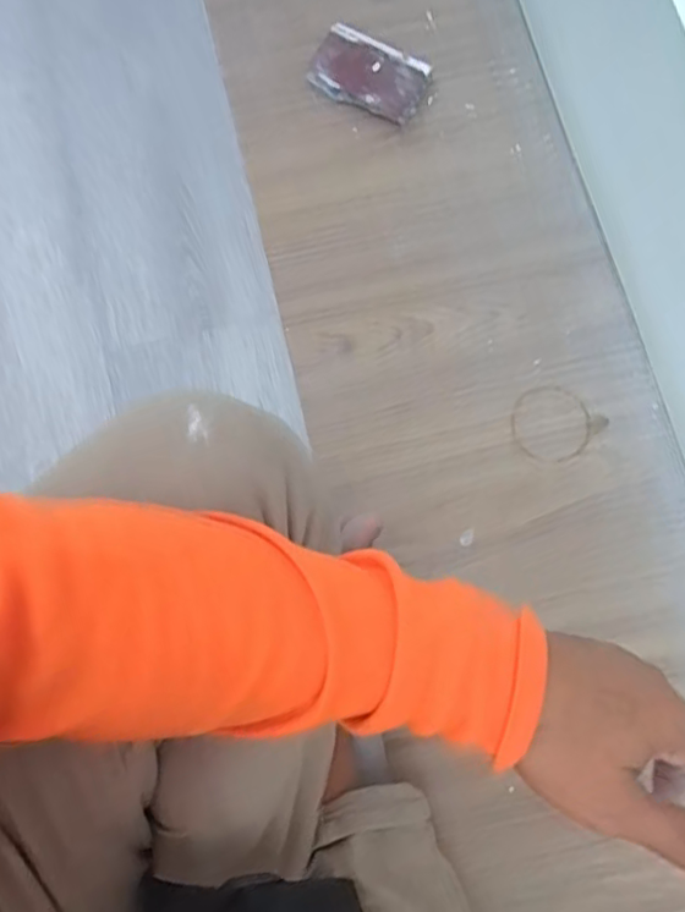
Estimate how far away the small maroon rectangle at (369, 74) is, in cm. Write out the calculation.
Endpoints: (315, 51), (422, 102)
Real span ≈ 10.7 cm
Span in the image = √((422 - 315)² + (102 - 51)²) = 119 px
Focal length ≈ 690 px
Depth = focal length · real span / span in the image = 690 · 10.7 / 119 = 62.0 cm
